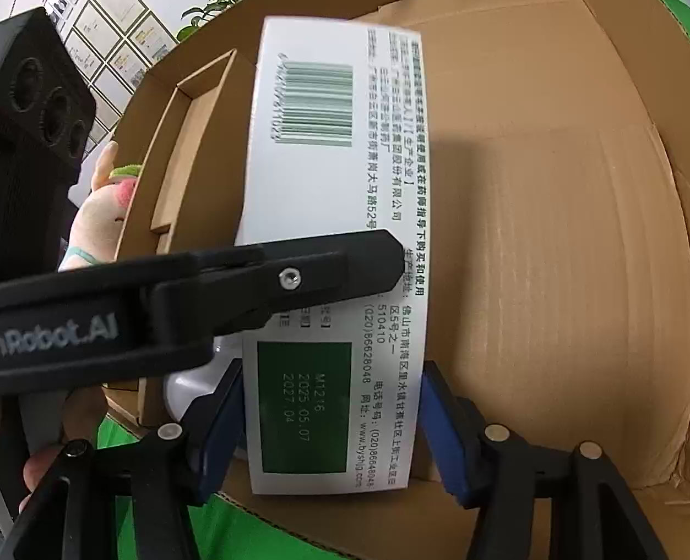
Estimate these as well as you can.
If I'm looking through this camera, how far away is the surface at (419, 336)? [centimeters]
The depth is 11.2 centimeters.
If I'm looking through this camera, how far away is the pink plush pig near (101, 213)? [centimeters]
I'd estimate 20.1 centimeters.
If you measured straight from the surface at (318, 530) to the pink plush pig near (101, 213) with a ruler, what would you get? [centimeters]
The distance is about 24.3 centimeters.
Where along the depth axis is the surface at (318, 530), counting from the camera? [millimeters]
Depth: 84 millimeters.
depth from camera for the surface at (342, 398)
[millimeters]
Roughly 108 millimeters.
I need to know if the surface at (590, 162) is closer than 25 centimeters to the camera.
Yes
